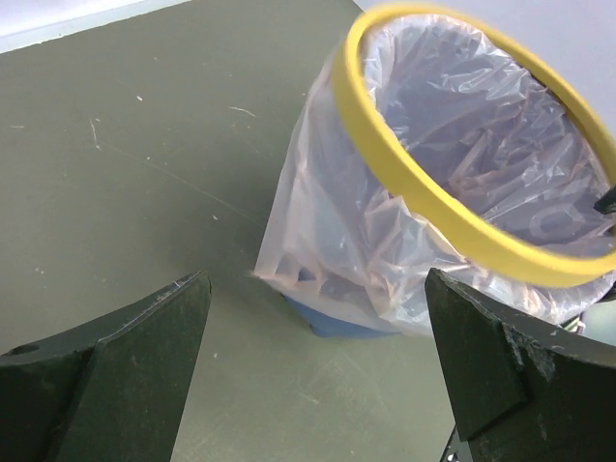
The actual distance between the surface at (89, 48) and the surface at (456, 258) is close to 0.520 metres.
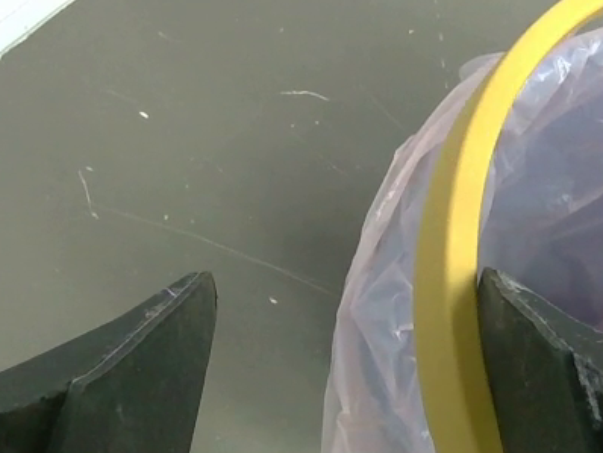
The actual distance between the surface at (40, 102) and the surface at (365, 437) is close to 0.409 metres.
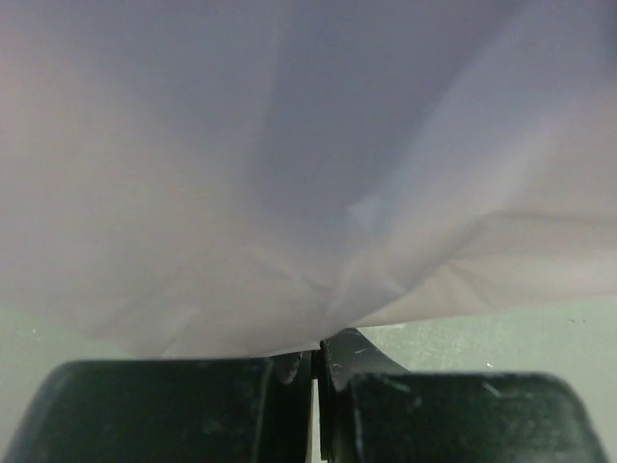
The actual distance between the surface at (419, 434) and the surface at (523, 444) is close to 0.009 metres.
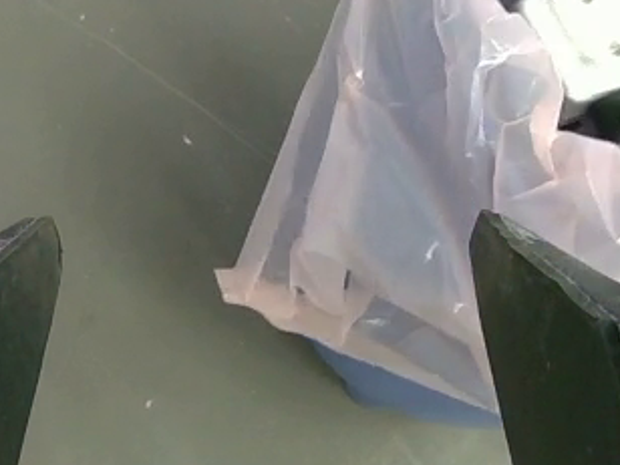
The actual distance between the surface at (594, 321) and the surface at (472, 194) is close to 0.134 metres.
